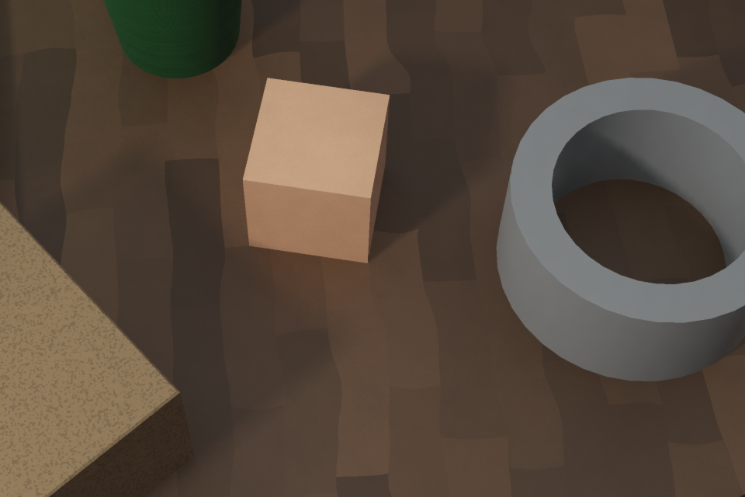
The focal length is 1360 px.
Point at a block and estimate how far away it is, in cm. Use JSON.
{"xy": [316, 169], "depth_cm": 50.0}
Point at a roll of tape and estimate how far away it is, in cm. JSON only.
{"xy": [593, 297], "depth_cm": 47.6}
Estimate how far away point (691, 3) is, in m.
0.608
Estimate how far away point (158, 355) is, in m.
0.513
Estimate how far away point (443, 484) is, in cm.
49.0
